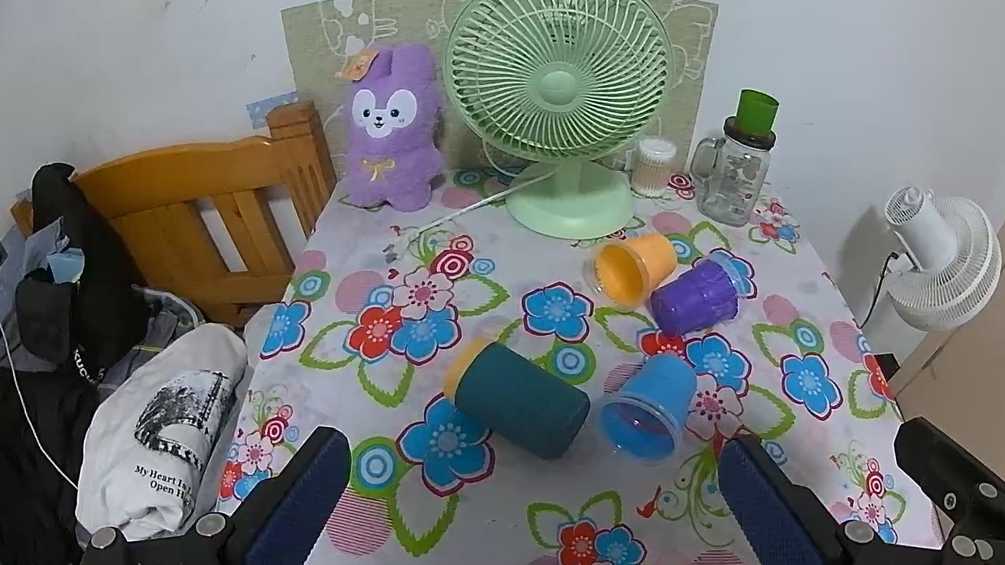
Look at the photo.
- Order the blue cup at <647, 407> and the purple cup at <697, 299> by distance to the camera: which is closest?
a: the blue cup
b: the purple cup
- a
- Order the cotton-swab jar at <654, 167> and the green desk fan at <560, 89> by distance to the camera: which is closest?
a: the green desk fan
b: the cotton-swab jar
- a
- Order the dark teal cup at <524, 403> and the orange cup at <636, 263> by distance to the camera: which is closest?
a: the dark teal cup
b: the orange cup
- a
- Estimate the distance between the camera and the purple plush rabbit at <394, 129>.
a: 0.514 metres
b: 1.055 metres
- a
- Give me the width of the dark teal cup at <524, 403>, please.
a: 0.063 metres
b: 0.033 metres
- a
- What's the end-to-end length of the dark teal cup at <524, 403>?
a: 0.171 metres
b: 0.075 metres
c: 0.113 metres
d: 0.257 metres
- c
